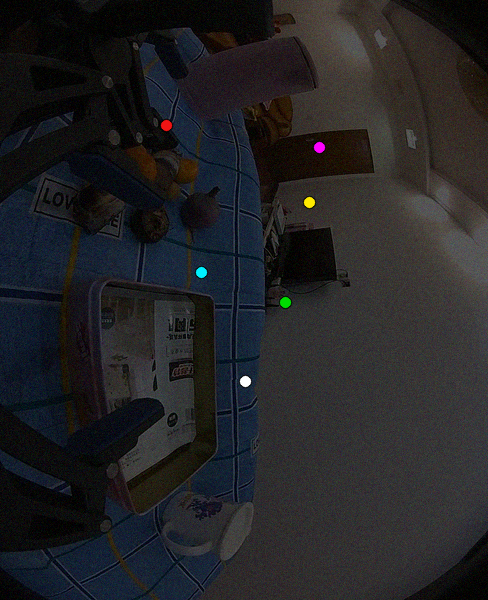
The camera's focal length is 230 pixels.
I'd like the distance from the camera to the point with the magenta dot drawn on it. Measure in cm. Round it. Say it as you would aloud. three hundred twenty-six centimetres
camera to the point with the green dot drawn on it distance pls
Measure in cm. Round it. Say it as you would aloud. one hundred seventy-six centimetres
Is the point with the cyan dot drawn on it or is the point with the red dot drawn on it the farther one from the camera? the point with the cyan dot drawn on it
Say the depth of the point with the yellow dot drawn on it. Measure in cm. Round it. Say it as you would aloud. three hundred five centimetres
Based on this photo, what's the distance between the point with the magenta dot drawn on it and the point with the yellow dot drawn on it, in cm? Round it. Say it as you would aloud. one hundred forty-three centimetres
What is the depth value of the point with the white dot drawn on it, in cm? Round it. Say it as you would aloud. thirty-three centimetres
